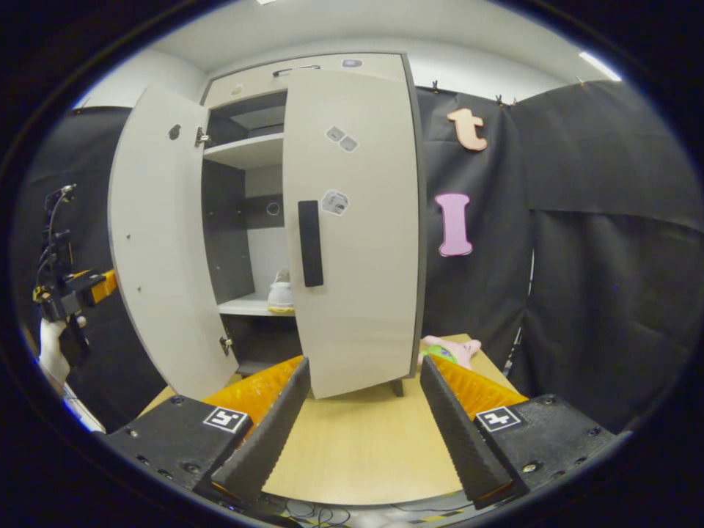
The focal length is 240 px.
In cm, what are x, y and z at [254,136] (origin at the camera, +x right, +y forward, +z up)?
(-33.7, 64.3, 49.6)

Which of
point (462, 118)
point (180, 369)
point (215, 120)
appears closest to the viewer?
point (180, 369)

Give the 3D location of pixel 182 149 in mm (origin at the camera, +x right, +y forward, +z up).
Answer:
(-366, 347, 281)

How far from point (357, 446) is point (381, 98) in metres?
0.866

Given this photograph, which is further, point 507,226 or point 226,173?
point 507,226

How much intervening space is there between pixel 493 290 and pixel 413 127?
97.3 centimetres

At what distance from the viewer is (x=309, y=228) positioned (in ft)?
1.268

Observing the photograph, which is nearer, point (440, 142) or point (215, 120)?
point (215, 120)

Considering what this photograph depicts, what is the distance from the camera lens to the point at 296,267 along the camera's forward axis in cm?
41.2

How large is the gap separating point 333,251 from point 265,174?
1.634 feet

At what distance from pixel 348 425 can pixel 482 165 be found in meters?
1.231

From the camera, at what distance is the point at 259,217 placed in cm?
74.2

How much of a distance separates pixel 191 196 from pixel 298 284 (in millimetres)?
341

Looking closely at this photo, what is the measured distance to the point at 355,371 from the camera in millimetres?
495

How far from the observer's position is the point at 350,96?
0.353 metres

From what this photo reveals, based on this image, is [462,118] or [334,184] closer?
[334,184]

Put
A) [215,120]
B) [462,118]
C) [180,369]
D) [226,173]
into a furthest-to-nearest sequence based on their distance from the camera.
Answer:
1. [462,118]
2. [226,173]
3. [215,120]
4. [180,369]

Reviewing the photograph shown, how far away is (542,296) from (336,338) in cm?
105.4

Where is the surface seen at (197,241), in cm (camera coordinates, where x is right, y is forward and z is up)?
(-35.5, 45.6, 6.0)

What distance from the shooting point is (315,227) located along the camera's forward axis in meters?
0.388

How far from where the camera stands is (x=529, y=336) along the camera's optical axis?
0.970 metres

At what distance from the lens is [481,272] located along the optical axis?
1.005 metres

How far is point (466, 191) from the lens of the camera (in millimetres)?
923
